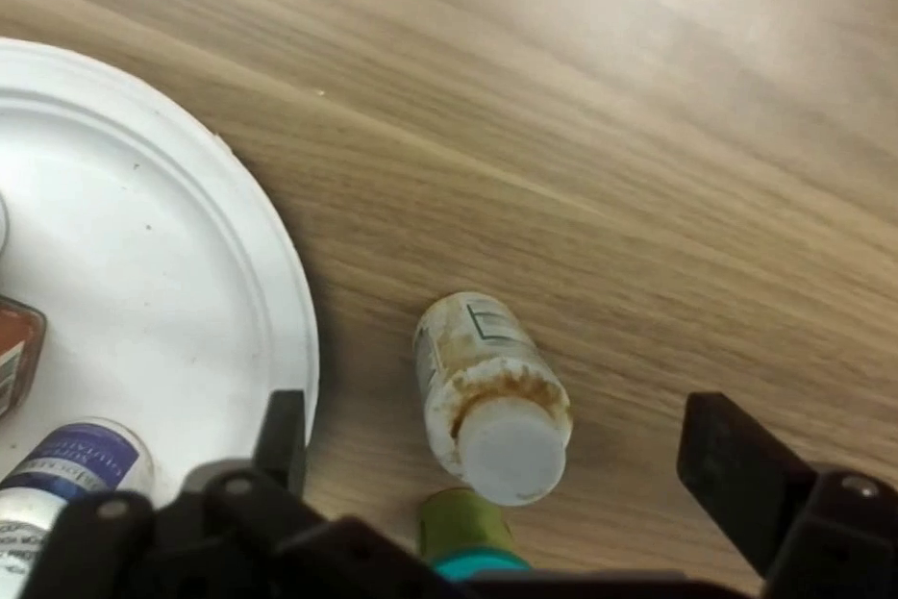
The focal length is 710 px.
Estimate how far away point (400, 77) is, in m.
0.243
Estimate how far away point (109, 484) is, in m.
0.254
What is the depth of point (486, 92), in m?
0.244
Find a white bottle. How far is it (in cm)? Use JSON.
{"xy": [498, 421], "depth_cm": 18.0}
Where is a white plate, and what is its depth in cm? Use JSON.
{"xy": [152, 260], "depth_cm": 26.4}
